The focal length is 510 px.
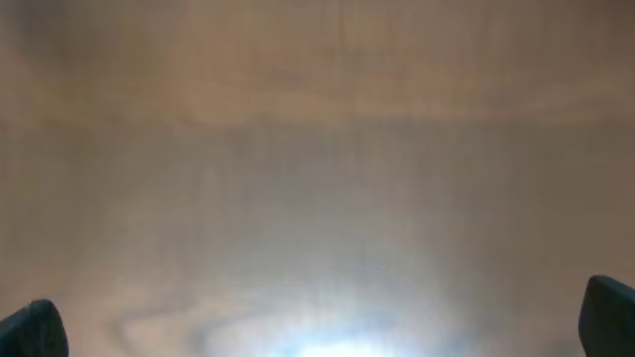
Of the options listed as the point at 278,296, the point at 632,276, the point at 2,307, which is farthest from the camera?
the point at 2,307

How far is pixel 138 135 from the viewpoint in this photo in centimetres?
55.3

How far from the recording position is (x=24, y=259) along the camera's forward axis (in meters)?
0.578

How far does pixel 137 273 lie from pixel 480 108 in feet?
1.262

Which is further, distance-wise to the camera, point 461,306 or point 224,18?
point 224,18

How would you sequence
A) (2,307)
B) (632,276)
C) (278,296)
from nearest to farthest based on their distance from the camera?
(632,276) < (278,296) < (2,307)

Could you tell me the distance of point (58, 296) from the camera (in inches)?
22.16

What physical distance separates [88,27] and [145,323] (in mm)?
343

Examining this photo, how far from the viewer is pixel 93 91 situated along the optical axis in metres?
0.572

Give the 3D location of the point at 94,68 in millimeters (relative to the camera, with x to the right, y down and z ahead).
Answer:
(-257, -128, 575)

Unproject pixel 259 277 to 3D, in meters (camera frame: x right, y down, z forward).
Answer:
(-0.057, 0.097, 0.507)

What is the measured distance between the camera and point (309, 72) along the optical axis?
508 millimetres

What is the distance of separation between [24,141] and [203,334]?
31.5 centimetres

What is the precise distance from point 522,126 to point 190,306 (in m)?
0.365

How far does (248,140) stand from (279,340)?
0.199m

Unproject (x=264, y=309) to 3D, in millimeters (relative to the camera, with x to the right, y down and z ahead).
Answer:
(-52, 126, 503)

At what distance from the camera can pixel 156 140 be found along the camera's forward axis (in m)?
0.547

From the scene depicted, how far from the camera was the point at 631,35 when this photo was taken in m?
0.438

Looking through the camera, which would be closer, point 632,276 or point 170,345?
point 632,276

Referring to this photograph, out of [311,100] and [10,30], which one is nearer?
[311,100]

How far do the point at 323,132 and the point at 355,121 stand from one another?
0.107 ft

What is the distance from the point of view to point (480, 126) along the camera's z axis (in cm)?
46.4

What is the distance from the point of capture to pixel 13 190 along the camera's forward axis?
0.590 meters
